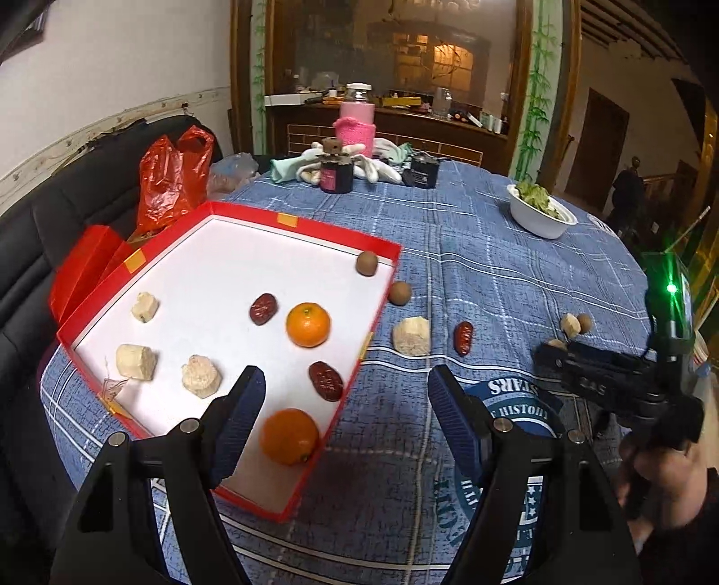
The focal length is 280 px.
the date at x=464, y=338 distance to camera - 21 cm
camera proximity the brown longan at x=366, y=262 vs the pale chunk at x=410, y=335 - the pale chunk
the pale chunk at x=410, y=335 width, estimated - 3 cm
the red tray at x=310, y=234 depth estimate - 30 cm
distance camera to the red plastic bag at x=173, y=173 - 68 cm
